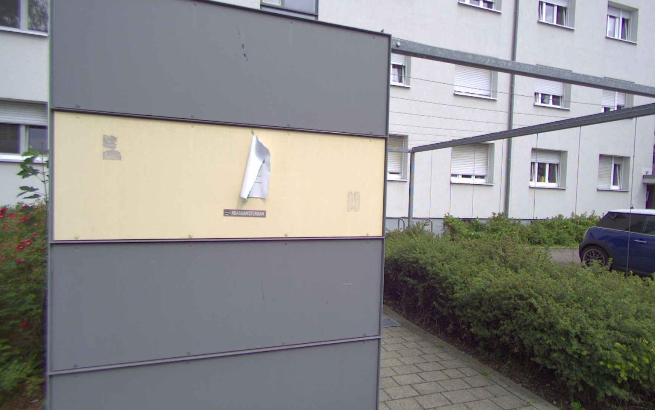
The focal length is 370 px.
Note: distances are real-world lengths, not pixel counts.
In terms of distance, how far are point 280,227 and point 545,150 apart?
14.8 m

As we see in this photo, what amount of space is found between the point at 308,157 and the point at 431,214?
10.8m

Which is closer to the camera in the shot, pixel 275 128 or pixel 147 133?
pixel 147 133

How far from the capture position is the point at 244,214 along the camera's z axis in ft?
5.99

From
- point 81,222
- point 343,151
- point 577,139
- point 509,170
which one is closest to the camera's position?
point 81,222

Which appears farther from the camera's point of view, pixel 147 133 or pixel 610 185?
pixel 610 185

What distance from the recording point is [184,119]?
164cm

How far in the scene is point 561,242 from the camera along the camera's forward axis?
11.5 metres

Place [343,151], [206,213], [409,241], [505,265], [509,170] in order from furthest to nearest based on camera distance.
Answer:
[509,170] > [409,241] > [505,265] > [343,151] > [206,213]

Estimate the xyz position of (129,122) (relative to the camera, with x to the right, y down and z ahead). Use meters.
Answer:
(-0.85, -0.34, 1.58)

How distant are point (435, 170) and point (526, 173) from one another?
4.02m

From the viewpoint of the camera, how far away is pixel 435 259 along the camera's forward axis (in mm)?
4250

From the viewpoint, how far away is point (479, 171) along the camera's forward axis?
43.6 feet

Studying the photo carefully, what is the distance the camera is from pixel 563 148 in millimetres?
13951

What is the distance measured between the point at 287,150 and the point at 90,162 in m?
0.87

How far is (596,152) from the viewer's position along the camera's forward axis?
14.9 meters

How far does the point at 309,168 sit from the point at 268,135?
27 cm

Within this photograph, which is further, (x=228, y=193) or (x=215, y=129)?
(x=228, y=193)

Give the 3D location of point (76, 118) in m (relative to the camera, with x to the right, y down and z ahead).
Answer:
(-1.06, -0.35, 1.54)

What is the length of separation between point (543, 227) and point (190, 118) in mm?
13016

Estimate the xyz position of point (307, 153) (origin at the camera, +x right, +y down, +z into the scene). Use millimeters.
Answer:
(-104, -253, 1911)

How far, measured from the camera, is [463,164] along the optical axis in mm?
12753

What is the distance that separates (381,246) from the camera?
5462mm
